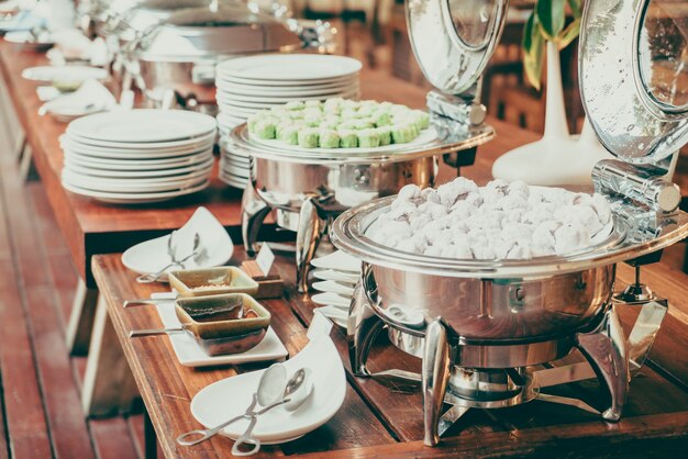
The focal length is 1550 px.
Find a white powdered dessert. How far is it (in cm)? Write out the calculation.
Position in the image: (491, 221)
Opposite edges: (377, 223), (610, 219)
Size in pixels = √((610 - 377)² + (223 - 219)²) = 233 px
Physical size ≈ 30.2 cm
Depth = focal length × physical size / size in pixels = 1550 × 30.2 / 233 = 200.9 cm
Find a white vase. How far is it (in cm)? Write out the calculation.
Position in the image: (554, 143)
Opposite edges: (546, 186), (556, 45)
Size in pixels = √((556 - 546)² + (186 - 45)²) = 141 px
Physical size ≈ 25.4 cm
Depth = focal length × physical size / size in pixels = 1550 × 25.4 / 141 = 279.2 cm
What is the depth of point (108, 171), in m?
2.86
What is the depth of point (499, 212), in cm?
201.9
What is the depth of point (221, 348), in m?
2.17
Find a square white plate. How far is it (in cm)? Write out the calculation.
Position in the image: (202, 358)
Opposite edges: (163, 325), (283, 359)
Size in pixels = √((283 - 163)² + (359 - 325)²) = 125 px
Physical size ≈ 17.7 cm
Depth = focal length × physical size / size in pixels = 1550 × 17.7 / 125 = 219.5 cm
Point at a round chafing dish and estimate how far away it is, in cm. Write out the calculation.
Position in the image: (492, 282)
Opposite edges: (364, 282), (680, 239)
Size in pixels = √((680 - 364)² + (282 - 239)²) = 319 px
Physical size ≈ 39.6 cm
Depth = focal length × physical size / size in pixels = 1550 × 39.6 / 319 = 192.4 cm
